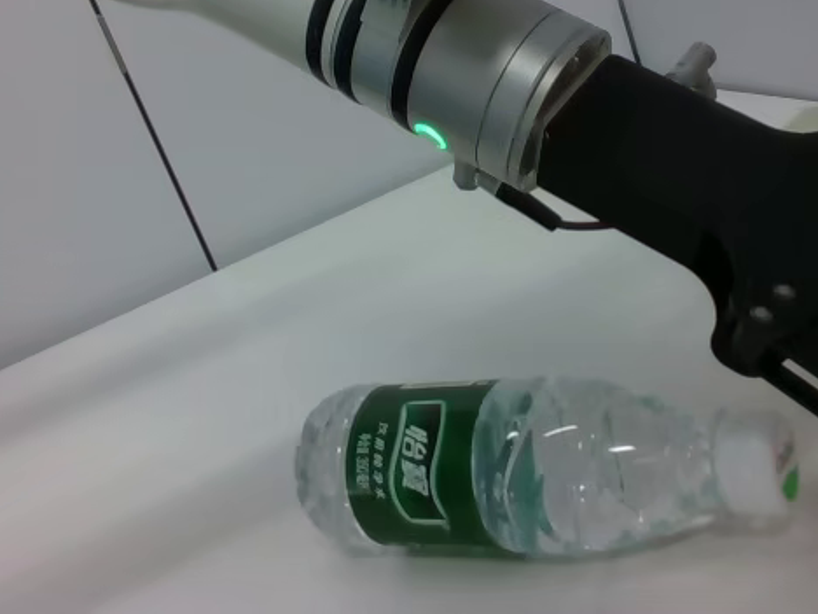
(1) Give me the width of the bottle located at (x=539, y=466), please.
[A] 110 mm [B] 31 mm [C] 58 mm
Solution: C
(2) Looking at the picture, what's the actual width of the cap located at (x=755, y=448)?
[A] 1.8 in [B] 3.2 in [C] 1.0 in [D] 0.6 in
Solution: C
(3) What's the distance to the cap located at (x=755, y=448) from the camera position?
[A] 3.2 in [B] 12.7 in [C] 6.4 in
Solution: B
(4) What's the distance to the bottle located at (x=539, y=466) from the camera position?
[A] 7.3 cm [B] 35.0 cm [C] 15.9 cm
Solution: B
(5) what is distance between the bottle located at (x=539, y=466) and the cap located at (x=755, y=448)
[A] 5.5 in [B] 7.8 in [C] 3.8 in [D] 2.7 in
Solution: D
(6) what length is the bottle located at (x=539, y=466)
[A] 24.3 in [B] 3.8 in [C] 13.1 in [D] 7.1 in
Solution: D
